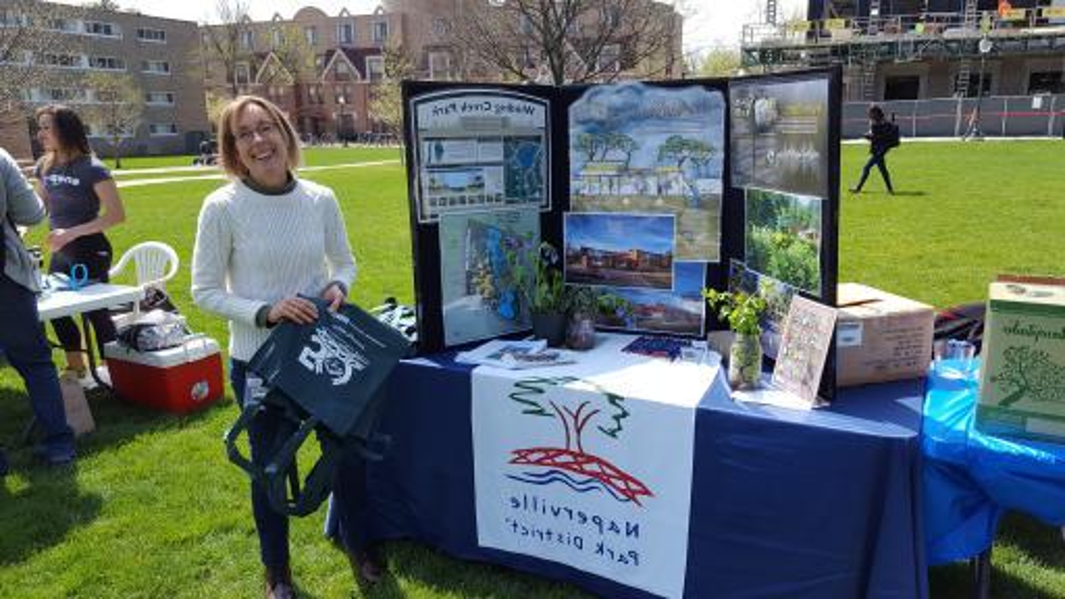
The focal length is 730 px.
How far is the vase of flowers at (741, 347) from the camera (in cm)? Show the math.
Endpoints: (740, 290), (733, 389)
Real span ≈ 31.4 cm
Span in pixels = √((740 - 733)² + (389 - 290)²) = 99 px
Depth = focal length × real span / span in pixels = 730 × 31.4 / 99 = 231.5 cm
